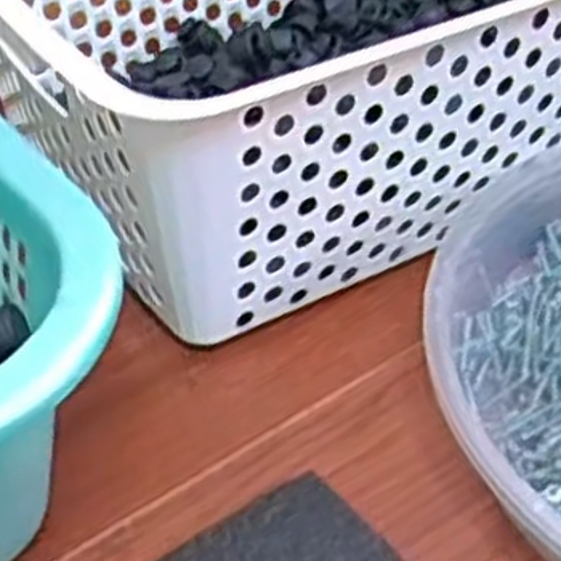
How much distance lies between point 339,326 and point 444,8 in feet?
0.683

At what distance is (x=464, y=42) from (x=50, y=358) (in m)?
0.181

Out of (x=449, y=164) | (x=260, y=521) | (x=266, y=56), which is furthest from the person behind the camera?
(x=266, y=56)

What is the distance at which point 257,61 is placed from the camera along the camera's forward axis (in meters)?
0.482

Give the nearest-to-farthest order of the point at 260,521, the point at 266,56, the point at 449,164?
the point at 260,521, the point at 449,164, the point at 266,56

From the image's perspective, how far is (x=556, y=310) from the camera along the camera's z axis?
15.36 inches

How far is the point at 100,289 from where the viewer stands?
27.7 centimetres

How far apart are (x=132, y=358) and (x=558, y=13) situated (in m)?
0.190

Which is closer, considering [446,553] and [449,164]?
[446,553]

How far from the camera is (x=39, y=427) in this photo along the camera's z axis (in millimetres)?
307

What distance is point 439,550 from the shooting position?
34.3 centimetres

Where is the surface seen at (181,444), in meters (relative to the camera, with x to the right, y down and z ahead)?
(-0.033, 0.055, 0.373)

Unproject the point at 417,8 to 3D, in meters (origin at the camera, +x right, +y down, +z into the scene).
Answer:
(0.067, -0.134, 0.552)

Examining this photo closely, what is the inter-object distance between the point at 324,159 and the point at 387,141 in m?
0.024

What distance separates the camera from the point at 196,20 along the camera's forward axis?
52.8cm

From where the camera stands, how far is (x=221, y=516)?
0.351 metres

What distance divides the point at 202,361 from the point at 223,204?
0.234 feet

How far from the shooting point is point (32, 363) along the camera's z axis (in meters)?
0.259

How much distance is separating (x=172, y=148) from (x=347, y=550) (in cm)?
13.0

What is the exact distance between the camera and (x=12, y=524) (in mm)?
317

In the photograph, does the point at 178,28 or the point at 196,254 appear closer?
the point at 196,254

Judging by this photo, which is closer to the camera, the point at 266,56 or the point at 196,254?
the point at 196,254

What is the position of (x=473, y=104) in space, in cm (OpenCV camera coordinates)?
(6.7, -6.0, 38.6)
